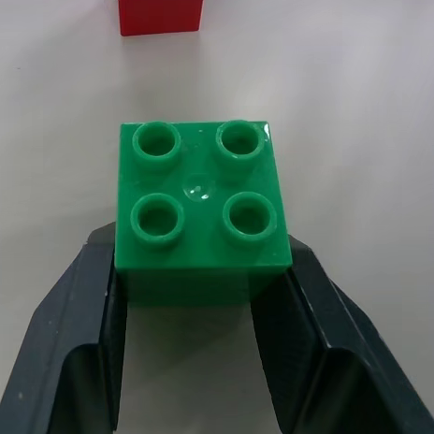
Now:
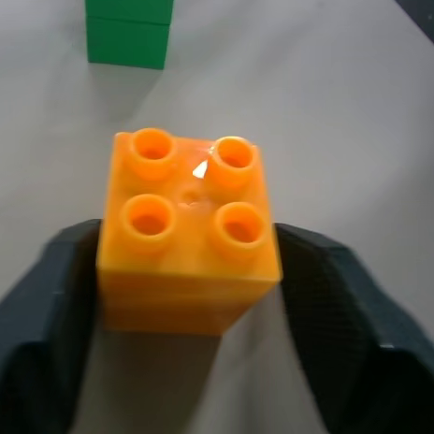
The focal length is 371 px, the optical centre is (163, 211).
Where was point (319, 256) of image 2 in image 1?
on the gripper
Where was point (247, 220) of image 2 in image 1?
moved
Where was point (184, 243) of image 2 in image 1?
moved
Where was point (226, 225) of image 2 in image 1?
moved
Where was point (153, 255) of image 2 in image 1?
moved
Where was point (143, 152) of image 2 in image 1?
moved
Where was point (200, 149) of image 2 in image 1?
moved
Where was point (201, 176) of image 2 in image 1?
moved
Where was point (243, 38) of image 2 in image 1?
[316, 188]
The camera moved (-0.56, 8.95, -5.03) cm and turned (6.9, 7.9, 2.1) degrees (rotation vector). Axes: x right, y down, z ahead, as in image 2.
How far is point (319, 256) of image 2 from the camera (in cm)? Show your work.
Match in image 1: it moves with the camera, so can't triangulate
Depth by eye ≈ 7.8 cm
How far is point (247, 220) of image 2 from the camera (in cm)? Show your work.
Match in image 1: it moved, so can't triangulate
Depth by eye ≈ 7.5 cm
